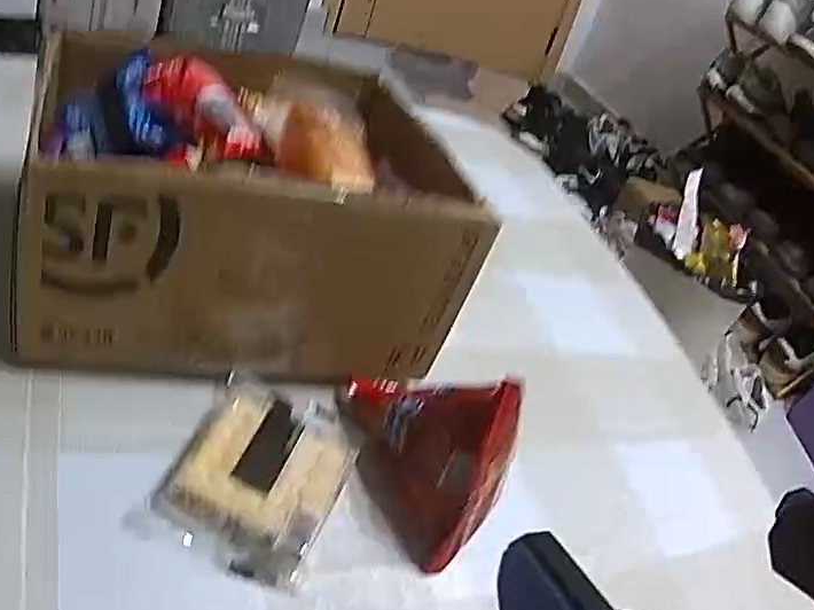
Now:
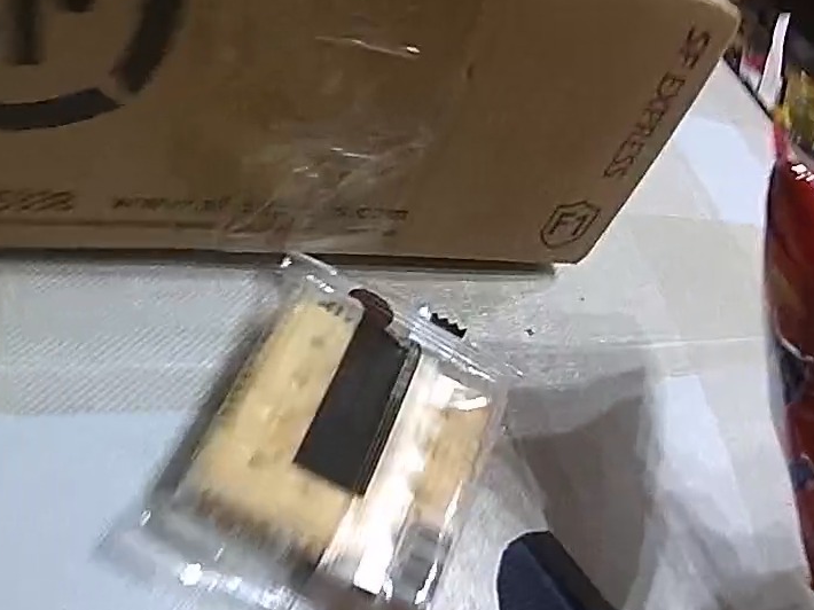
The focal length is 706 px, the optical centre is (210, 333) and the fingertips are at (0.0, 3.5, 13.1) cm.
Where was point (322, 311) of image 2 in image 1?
[250, 401]
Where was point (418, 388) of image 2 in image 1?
[302, 443]
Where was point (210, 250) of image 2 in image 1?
[189, 368]
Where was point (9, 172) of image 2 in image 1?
[79, 319]
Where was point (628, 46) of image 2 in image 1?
[423, 249]
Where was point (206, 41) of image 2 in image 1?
[189, 257]
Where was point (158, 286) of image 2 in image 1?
[159, 388]
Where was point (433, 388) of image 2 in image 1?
[311, 443]
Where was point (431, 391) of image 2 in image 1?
[310, 444]
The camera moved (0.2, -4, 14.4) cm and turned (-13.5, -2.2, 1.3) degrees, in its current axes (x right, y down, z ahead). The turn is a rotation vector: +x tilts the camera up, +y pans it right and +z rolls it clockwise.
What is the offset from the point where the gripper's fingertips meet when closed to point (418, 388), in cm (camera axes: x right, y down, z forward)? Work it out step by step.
Same point in image 1: (302, 443)
Lens distortion: small
With the camera's turn undone = (302, 443) rotated by (13.5, 2.2, -1.3) degrees = (330, 273)
Shift in y = 273 − 388 = -115 px
Pixels from centre = 273 − 333 = -60 px
Depth = (focal length × move down − pixels from centre × move ahead) ÷ shift = (706 × (-4) − (-60) × 14.4) ÷ (-115) = (-2824 − (-864)) ÷ (-115) = -1960 ÷ (-115) = 17.0 cm
Right of the camera ≈ 5.2 cm
Down from the camera ≈ 1.4 cm
From the fingertips = (right, down, depth) − fingertips = (5.2, 1.4, 17.0) − (0.0, 3.5, 13.1) = (5.2, -2.1, 3.9) cm
Between the fingers? no
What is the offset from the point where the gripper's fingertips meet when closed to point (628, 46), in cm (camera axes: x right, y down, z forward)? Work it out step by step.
Same point in image 1: (423, 249)
Lens distortion: too large to triangulate
Estimated depth ≈ 13.9 cm
Right of the camera ≈ 10.2 cm
Down from the camera ≈ -7.0 cm
From the fingertips = (right, down, depth) − fingertips = (10.2, -7.0, 13.9) − (0.0, 3.5, 13.1) = (10.2, -10.5, 0.8) cm
Between the fingers? no
